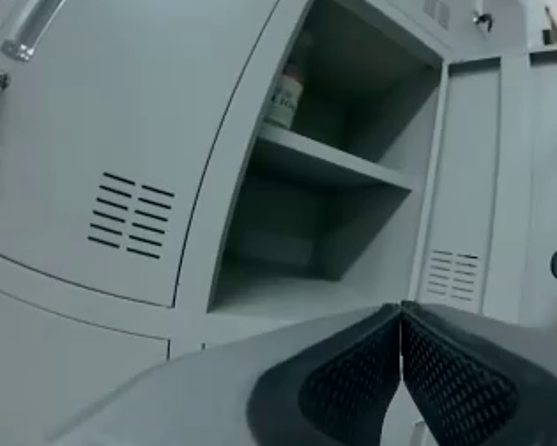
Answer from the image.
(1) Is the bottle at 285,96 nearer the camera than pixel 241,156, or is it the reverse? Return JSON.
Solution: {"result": "pixel 241,156"}
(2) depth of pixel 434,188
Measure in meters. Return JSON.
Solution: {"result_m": 0.326}
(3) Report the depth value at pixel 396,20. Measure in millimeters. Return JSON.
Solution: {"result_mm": 291}
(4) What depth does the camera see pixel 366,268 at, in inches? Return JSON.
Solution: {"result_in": 18.8}
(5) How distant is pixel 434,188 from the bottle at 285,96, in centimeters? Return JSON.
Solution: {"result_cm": 25.4}
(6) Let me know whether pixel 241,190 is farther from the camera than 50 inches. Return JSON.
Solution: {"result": false}
